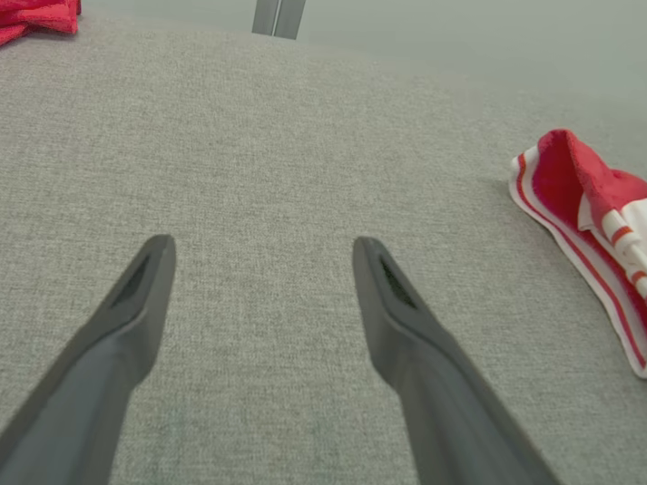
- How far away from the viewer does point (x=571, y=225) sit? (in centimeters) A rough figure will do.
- About 25 cm.
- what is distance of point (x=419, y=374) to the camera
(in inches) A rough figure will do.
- About 3 in.
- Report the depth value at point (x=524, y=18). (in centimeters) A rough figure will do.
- About 74 cm.
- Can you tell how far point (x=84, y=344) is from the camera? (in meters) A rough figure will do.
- About 0.07 m.
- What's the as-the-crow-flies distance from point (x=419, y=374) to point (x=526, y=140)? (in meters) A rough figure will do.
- About 0.31 m.
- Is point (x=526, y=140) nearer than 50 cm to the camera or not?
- Yes.
